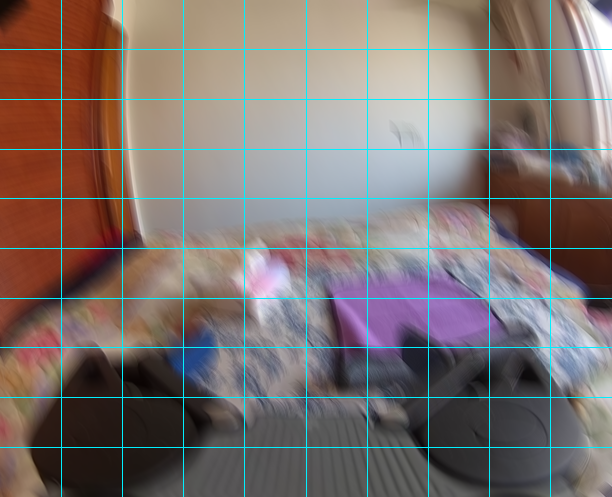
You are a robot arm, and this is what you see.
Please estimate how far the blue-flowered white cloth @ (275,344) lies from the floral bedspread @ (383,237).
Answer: about 59 cm
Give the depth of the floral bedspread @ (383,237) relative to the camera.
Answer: about 87 cm
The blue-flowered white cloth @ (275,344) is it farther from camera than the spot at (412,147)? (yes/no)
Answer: no
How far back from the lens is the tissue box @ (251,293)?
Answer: about 43 cm
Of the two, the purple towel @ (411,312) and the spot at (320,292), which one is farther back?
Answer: the spot at (320,292)
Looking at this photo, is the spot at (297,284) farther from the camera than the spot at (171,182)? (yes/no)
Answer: no
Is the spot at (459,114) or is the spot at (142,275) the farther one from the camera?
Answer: the spot at (459,114)
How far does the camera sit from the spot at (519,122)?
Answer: about 139 cm
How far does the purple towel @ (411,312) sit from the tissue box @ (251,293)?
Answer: about 25 cm
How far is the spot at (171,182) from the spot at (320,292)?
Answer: about 145 cm
